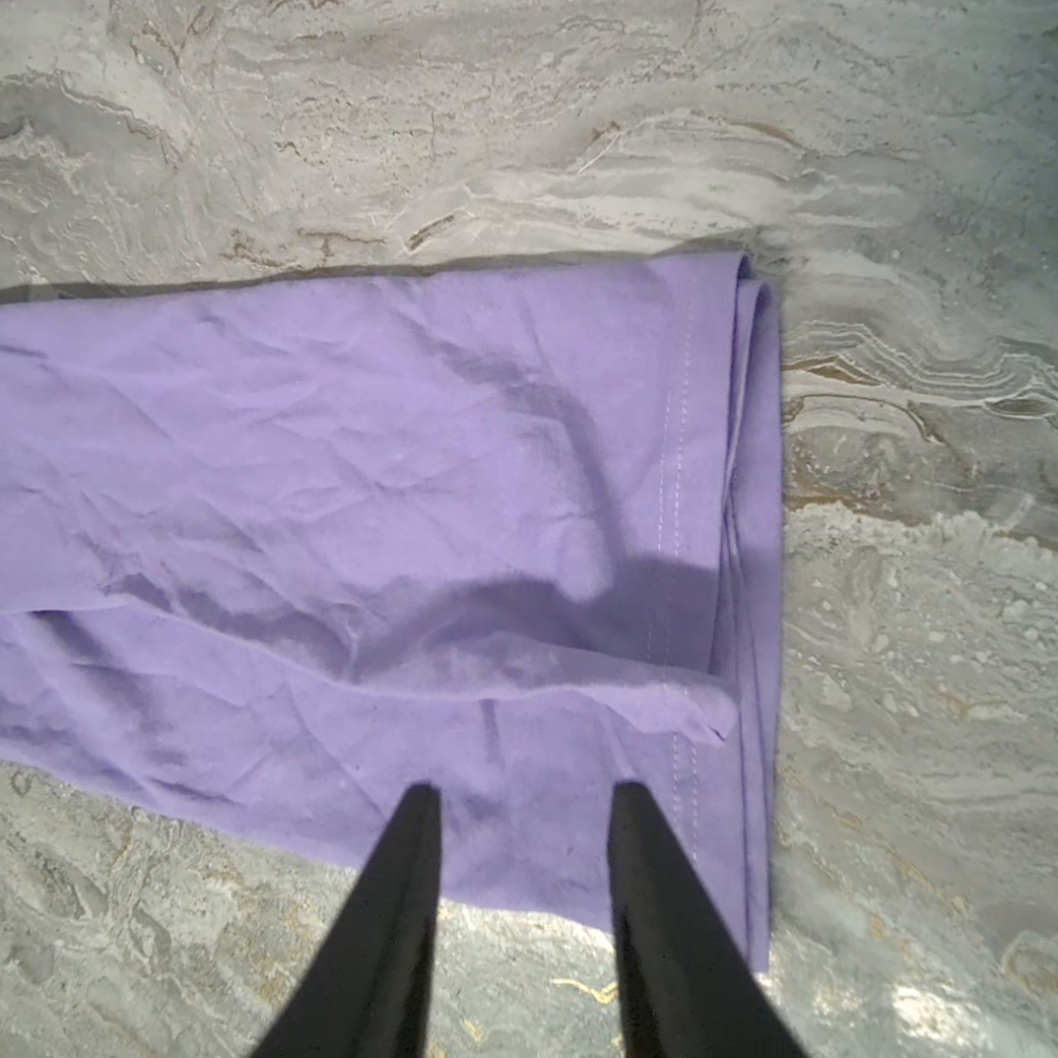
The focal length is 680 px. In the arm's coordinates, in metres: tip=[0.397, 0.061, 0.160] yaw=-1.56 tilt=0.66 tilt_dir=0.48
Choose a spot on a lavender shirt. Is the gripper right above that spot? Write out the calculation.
Lavender shirt: at (268, 552)
Where the gripper would land: (678, 648)
Offset right in the image ≈ -0.178 m
Offset up in the image ≈ 0.026 m
Image right, in the arm's axes = (cos(yaw), sin(yaw)) = (cos(-1.56), sin(-1.56)) = (0.011, -1.000)
Image up, in the arm's axes = (-sin(yaw), cos(yaw)) = (1.000, 0.011)
Move = offset right * image right + offset up * image up = -0.178 * (0.011, -1.000) + 0.026 * (1.000, 0.011) = (0.024, 0.178) m
Target = tip + move = (0.397, 0.061) + (0.024, 0.178) = (0.421, 0.239) m
Length of the move = sqrt(0.024^2 + 0.178^2) = 0.180 m
Lined up (within 0.02 m)? 0.180 >= 0.02, so no
